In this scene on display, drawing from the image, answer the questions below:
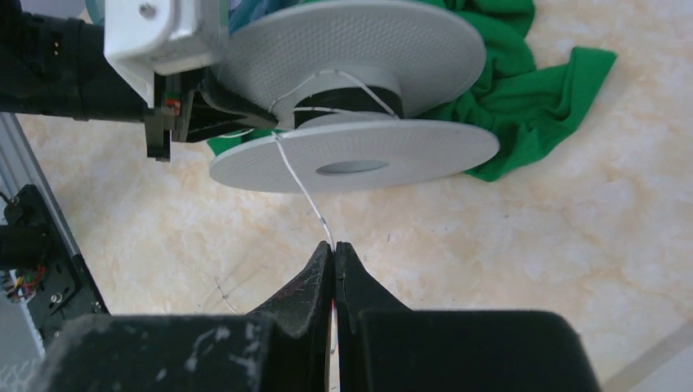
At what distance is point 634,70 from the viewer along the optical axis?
29.8cm

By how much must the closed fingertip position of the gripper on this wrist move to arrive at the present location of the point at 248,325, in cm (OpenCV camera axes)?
(-0.5, -0.9, -11.6)

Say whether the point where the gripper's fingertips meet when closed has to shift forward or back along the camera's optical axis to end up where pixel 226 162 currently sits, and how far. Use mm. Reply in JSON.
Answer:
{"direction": "forward", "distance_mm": 65}

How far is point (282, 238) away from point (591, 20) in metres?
0.365

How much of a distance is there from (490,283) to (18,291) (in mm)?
655

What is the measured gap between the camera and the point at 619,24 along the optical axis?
305mm

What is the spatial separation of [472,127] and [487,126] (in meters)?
0.129

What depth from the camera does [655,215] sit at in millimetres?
283

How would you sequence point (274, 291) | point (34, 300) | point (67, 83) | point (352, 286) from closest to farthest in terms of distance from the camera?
point (352, 286), point (67, 83), point (274, 291), point (34, 300)

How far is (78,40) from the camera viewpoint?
196 millimetres

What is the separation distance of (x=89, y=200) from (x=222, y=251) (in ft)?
0.808

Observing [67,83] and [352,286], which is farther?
[67,83]

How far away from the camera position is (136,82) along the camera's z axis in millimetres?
178

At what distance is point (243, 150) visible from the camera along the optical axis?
19.8 cm

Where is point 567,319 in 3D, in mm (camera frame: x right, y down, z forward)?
(187, 103, 297)

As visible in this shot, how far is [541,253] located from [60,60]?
369mm

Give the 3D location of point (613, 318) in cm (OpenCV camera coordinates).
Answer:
(21.8, 9.9, 28.6)

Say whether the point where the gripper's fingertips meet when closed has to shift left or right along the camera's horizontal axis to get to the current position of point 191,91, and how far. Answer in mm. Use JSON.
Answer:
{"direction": "left", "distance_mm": 85}

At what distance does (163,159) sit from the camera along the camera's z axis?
260 millimetres

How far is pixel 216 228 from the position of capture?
42.5 centimetres

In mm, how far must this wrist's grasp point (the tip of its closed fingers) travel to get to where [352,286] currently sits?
57

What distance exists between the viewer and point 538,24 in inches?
12.83

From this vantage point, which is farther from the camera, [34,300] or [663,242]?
[34,300]

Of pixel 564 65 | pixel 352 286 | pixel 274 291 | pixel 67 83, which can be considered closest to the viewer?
pixel 352 286

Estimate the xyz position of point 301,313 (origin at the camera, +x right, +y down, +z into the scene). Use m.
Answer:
(-0.010, 0.024, 0.075)

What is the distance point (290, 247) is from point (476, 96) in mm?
242

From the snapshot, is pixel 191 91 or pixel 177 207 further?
pixel 177 207
